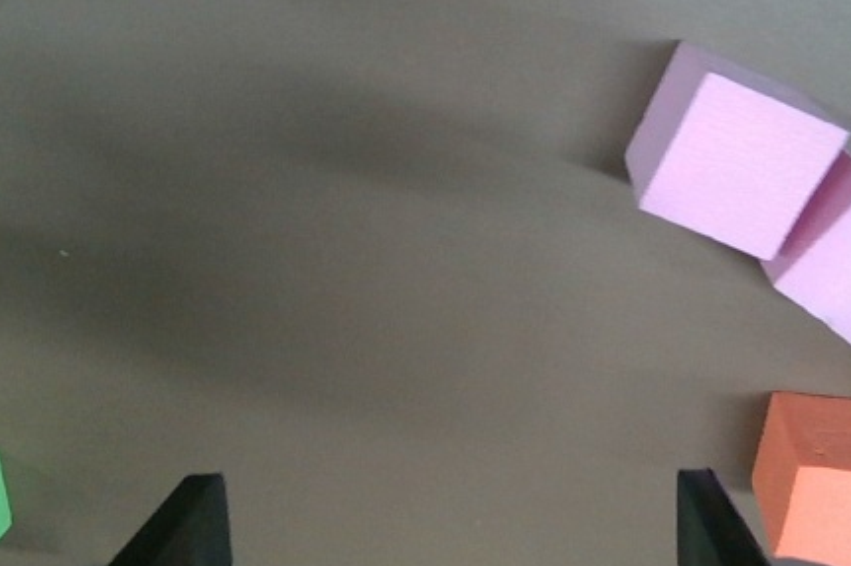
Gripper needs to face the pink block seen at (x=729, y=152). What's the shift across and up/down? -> 9.8 centimeters right, 6.4 centimeters up.
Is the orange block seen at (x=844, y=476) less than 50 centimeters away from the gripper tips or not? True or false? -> True.
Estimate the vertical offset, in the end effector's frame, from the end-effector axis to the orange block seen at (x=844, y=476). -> 8.3 centimeters down.
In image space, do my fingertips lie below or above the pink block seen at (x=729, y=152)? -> Below.
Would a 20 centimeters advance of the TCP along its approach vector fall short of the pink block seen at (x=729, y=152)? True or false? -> False.
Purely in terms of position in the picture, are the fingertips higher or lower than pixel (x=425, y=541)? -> Higher.
